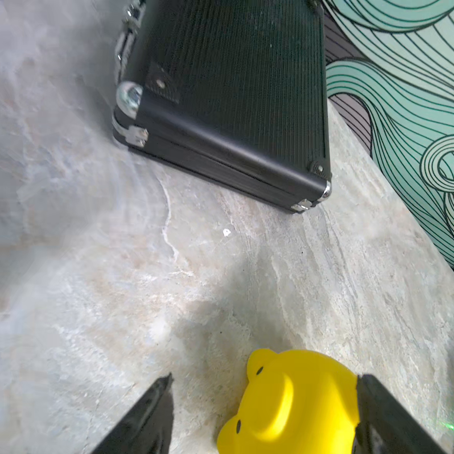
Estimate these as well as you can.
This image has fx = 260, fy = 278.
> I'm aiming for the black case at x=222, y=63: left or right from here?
left
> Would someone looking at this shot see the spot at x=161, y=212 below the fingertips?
nope
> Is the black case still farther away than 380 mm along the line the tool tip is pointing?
nope
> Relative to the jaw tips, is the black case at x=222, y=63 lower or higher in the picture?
higher
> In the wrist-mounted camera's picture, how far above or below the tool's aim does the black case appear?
113 mm up
